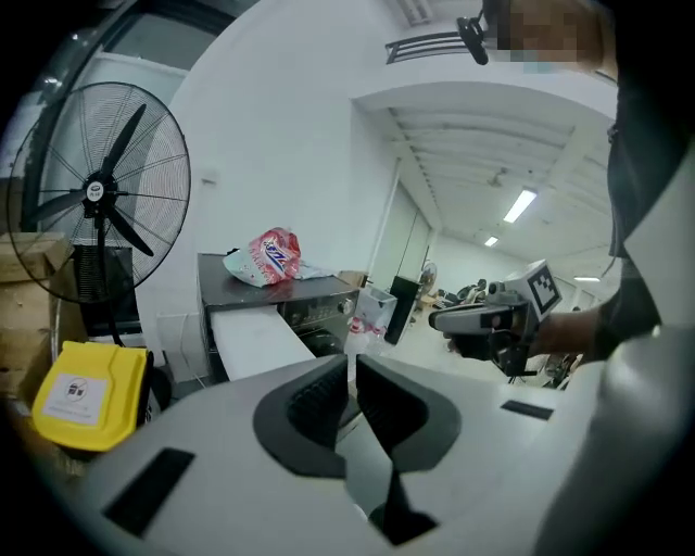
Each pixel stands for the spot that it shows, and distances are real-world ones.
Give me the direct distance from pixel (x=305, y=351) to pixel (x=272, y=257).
32.6 centimetres

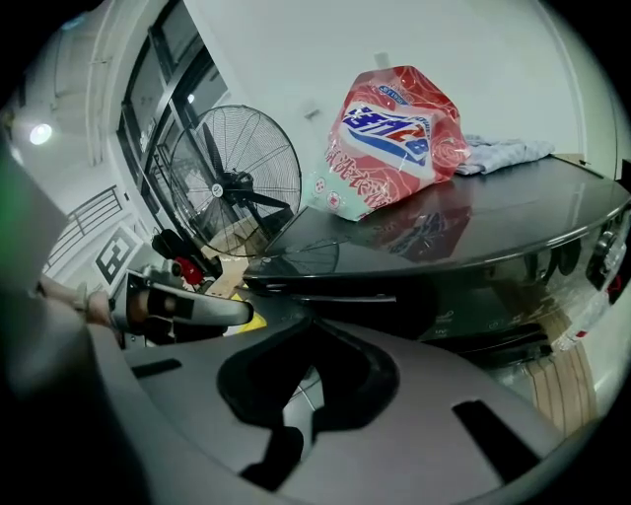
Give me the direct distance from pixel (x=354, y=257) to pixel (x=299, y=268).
6.0 centimetres

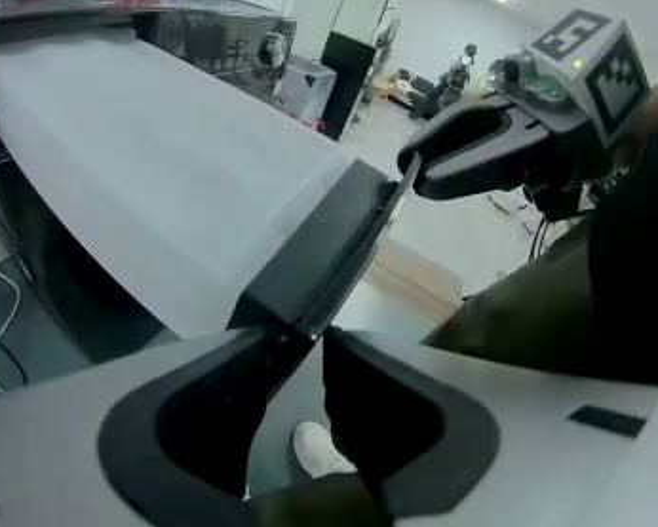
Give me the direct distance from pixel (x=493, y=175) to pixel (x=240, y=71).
43.3 centimetres

